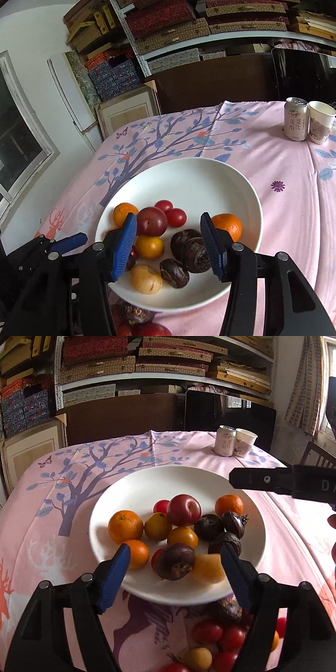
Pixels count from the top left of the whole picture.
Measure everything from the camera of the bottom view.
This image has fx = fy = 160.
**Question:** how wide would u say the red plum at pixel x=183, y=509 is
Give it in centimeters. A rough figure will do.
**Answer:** It measures about 4 centimeters.

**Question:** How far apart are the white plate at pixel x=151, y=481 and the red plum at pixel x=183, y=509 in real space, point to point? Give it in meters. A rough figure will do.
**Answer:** roughly 0.14 meters

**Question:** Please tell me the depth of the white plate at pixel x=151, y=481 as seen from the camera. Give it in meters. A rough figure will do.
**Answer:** That's 0.30 meters.

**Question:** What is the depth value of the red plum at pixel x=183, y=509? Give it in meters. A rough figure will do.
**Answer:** The camera is 0.18 meters from the red plum at pixel x=183, y=509.

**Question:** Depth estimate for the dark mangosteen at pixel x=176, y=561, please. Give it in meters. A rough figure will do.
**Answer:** About 0.15 meters.

